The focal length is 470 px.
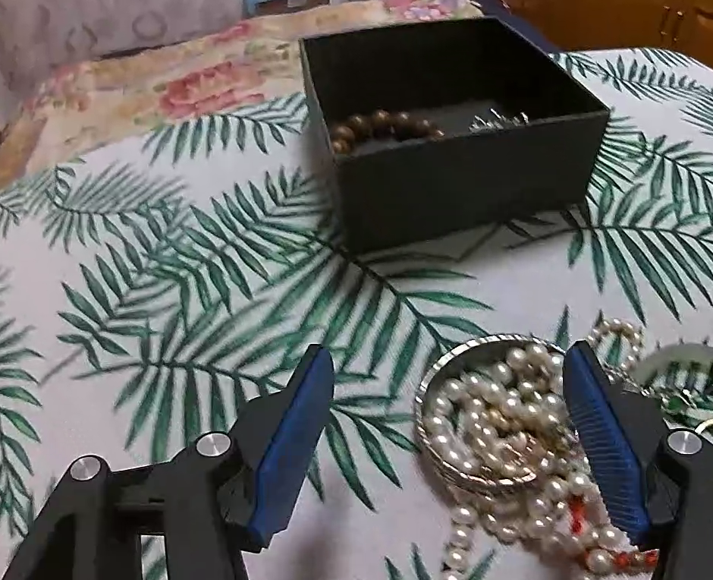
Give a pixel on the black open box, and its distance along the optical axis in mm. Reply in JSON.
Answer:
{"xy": [451, 173], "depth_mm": 184}

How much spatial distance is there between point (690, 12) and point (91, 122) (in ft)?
5.41

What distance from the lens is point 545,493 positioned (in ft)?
0.44

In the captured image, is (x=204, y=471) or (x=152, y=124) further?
(x=152, y=124)

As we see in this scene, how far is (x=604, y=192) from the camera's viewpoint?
0.22 meters

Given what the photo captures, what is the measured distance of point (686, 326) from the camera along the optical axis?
0.17 metres

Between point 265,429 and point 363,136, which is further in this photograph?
point 363,136

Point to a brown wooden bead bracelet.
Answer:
(383, 127)

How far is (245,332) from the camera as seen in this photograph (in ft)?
0.64

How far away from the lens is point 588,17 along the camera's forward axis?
1.34m

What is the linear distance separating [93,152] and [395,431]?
0.29 meters

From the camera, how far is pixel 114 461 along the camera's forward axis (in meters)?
0.16

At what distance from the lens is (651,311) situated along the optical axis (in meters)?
0.18

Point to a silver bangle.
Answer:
[451,385]

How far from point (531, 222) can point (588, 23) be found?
5.432 ft

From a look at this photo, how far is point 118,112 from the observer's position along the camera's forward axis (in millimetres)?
956

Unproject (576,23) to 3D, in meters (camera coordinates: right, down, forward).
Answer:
(0.803, -1.012, 1.417)

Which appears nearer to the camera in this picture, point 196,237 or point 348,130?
point 196,237

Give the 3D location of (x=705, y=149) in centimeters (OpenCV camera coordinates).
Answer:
(23.4, -9.2, 24.2)

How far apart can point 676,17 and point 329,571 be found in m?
1.54
